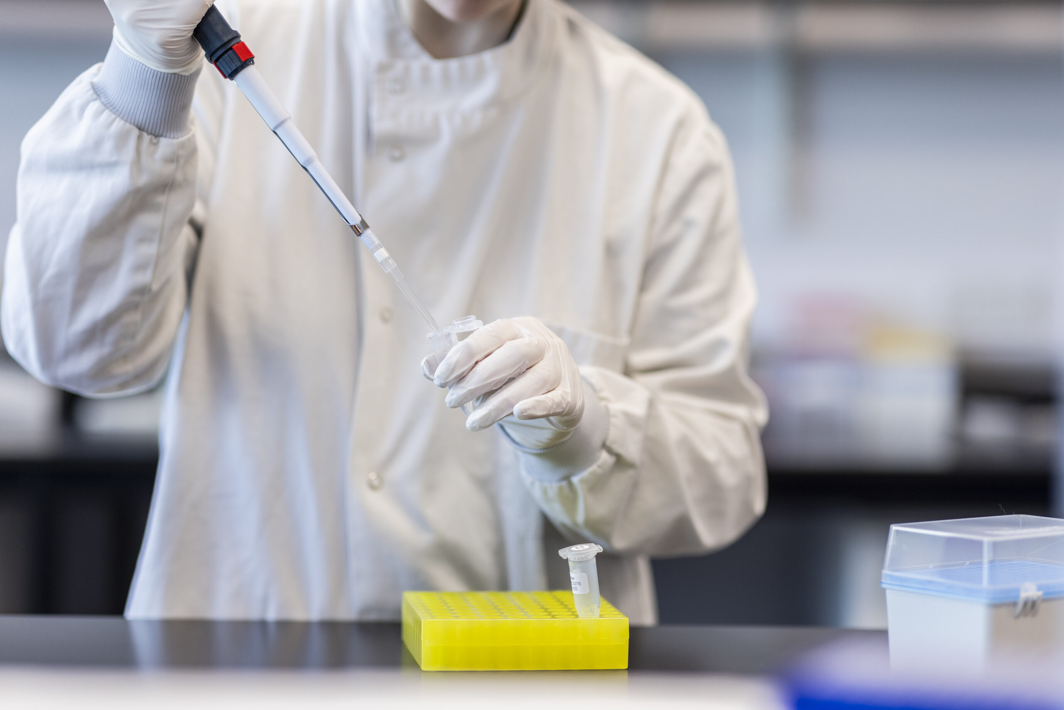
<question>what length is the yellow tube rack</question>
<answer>The estimate for the length of the yellow tube rack is 135 mm.</answer>
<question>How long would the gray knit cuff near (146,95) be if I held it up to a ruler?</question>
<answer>The longest visible dimension of the gray knit cuff near (146,95) is 68 mm.</answer>
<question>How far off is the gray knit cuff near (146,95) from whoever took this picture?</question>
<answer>Measured from the camera, the gray knit cuff near (146,95) is 1049 mm away.</answer>
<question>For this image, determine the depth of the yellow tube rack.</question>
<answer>The yellow tube rack has a depth from the camera of 921 mm.</answer>
